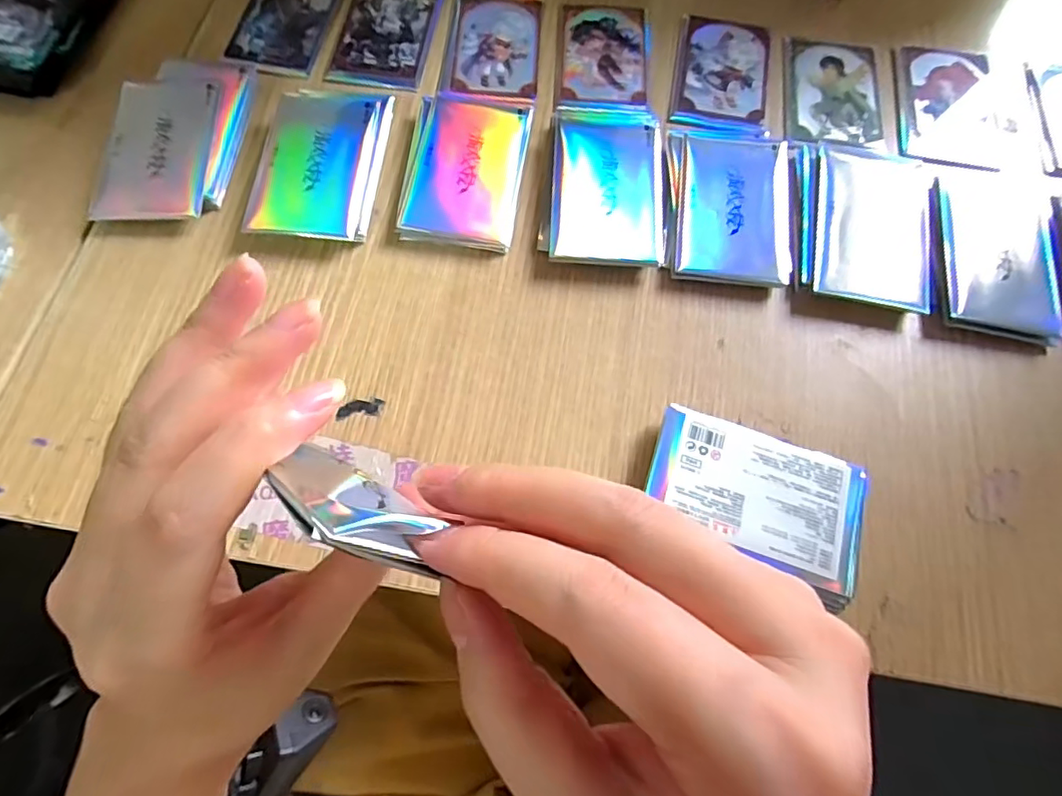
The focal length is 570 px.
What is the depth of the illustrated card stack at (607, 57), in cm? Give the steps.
Edges: (601, 6), (601, 107)
Physical size ≈ 6.5 cm
Size in pixels = 107 - 6 = 101 px
Depth = focal length * physical size / size in pixels = 570 * 6.5 / 101 = 36.7 cm
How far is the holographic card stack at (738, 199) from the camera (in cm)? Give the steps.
Edges: (730, 135), (731, 284)
Physical size ≈ 8.3 cm
Size in pixels = sqrt((731 - 730)^2 + (284 - 135)^2) = 149 px
Depth = focal length * physical size / size in pixels = 570 * 8.3 / 149 = 31.8 cm
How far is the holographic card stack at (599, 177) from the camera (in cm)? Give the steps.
Edges: (605, 111), (605, 265)
Physical size ≈ 8.7 cm
Size in pixels = 265 - 111 = 154 px
Depth = focal length * physical size / size in pixels = 570 * 8.7 / 154 = 32.2 cm
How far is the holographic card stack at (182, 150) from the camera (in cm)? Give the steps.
Edges: (89, 219), (254, 75)
Physical size ≈ 12.6 cm
Size in pixels = sqrt((254 - 89)^2 + (219 - 75)^2) = 219 px
Depth = focal length * physical size / size in pixels = 570 * 12.6 / 219 = 32.8 cm
